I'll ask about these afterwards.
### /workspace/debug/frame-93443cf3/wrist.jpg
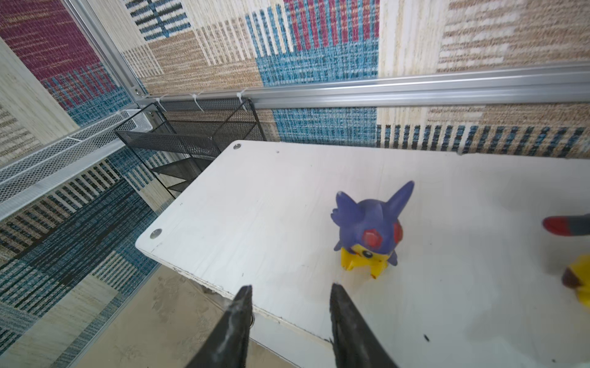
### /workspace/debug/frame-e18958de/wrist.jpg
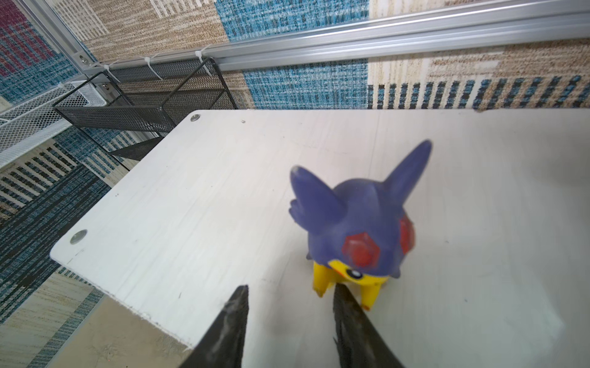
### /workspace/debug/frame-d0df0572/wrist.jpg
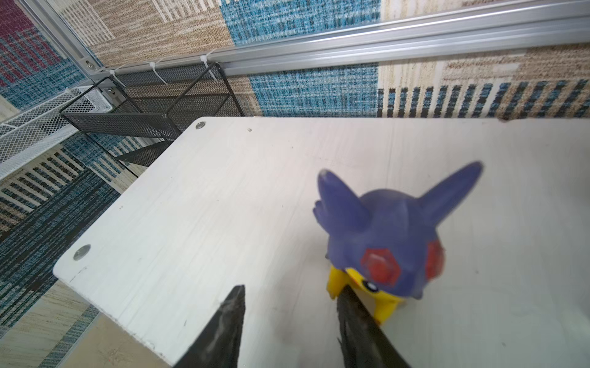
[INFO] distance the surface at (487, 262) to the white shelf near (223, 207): 16.0cm.
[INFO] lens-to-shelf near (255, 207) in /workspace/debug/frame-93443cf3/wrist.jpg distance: 22.8cm.
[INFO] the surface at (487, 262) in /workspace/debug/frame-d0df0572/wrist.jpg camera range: 9.7cm.
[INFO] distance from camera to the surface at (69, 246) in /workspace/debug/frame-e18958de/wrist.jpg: 17.0cm.
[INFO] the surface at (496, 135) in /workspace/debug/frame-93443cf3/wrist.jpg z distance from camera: 30.3cm.
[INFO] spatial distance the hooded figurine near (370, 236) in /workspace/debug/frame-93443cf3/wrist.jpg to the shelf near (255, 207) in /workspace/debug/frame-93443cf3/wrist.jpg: 14.1cm.
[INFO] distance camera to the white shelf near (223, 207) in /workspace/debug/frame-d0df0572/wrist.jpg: 16.2cm.
